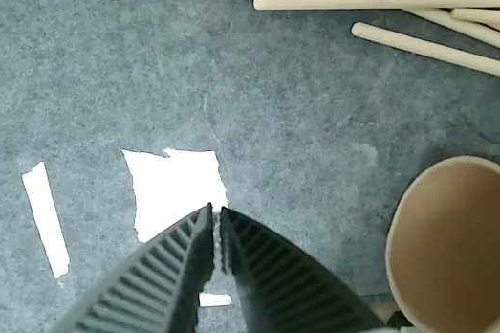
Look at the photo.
The real-world width of the small white scrap located at (35, 182) is close to 0.5 in.
